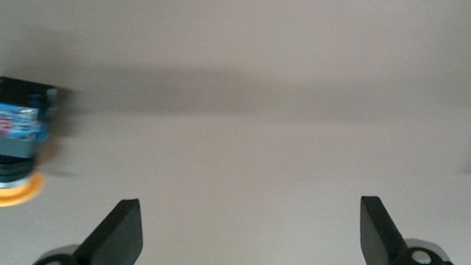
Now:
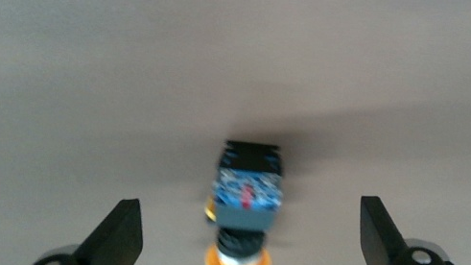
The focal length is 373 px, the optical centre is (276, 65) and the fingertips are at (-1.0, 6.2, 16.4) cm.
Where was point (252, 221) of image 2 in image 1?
[8, 148]
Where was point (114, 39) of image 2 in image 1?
out of view
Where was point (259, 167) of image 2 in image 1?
[18, 101]
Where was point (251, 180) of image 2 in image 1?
[7, 111]
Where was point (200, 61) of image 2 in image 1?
out of view
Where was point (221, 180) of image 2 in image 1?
out of view
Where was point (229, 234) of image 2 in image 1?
out of view
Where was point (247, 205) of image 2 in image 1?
[2, 134]
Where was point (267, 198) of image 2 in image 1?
[21, 128]
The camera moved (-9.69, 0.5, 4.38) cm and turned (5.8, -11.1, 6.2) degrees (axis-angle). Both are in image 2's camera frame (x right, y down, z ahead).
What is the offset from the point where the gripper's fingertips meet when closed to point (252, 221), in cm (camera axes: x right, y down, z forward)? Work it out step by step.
Same point in image 1: (8, 148)
Lens distortion: small
Corrected for the turn = (8, 148) rotated by (-5.8, 11.1, -6.2) degrees = (110, 200)
Disparity in x = 110 - 252 = -142 px
Pixels from centre = 110 - 276 = -166 px
Depth = (focal length * move right - pixels from centre * move ahead) / disparity = (373 * (-9.69) - (-166) * 4.38) / (-142) = (-3614.37 - (-727.08)) / (-142) = -2887.29 / (-142) = 20.3 cm
Right of the camera = (x - centre x) * depth / focal length = (252 - 276) * 20.3 / 373 = -1.3 cm
Down from the camera = (y - centre y) * depth / focal length = (221 - 65) * 20.3 / 373 = 8.5 cm
From the fingertips = (right, down, depth) - fingertips = (-1.3, 8.5, 20.3) - (-1.0, 6.2, 16.4) = (-0.3, 2.3, 3.9) cm
If I closed now, would that point be between the fingertips? no
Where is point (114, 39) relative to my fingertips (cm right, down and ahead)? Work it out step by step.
Same point in image 1: out of view, so can't triangulate
Depth by eye: about 19.7 cm
Right of the camera = (x - centre x) * depth / focal length = (114 - 276) * 19.7 / 373 = -8.6 cm
Down from the camera = (y - centre y) * depth / focal length = (39 - 65) * 19.7 / 373 = -1.4 cm
From the fingertips = (right, down, depth) - fingertips = (-8.6, -1.4, 19.7) - (-1.0, 6.2, 16.4) = (-7.6, -7.6, 3.3) cm
If I closed now, would that point be between the fingertips? no
